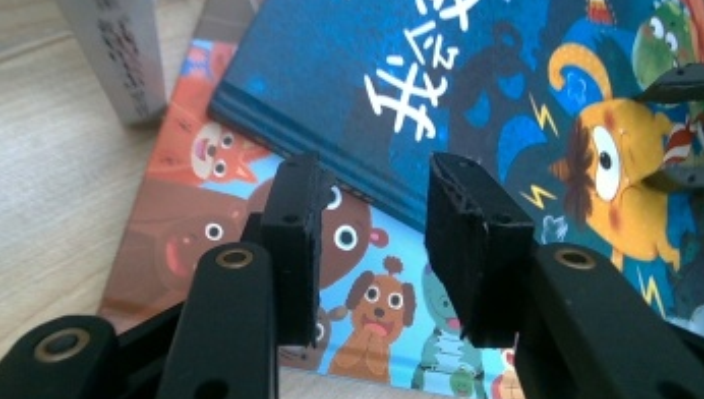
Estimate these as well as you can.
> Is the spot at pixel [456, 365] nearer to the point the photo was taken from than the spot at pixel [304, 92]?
no
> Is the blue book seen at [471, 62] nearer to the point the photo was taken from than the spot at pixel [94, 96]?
no
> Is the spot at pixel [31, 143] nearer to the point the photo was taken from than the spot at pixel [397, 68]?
yes
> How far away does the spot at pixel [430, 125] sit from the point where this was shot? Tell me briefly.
Looks like 17.1 cm.
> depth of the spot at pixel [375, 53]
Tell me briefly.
Depth: 16.4 cm.
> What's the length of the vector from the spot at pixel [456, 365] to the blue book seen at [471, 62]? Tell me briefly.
About 12.1 cm.
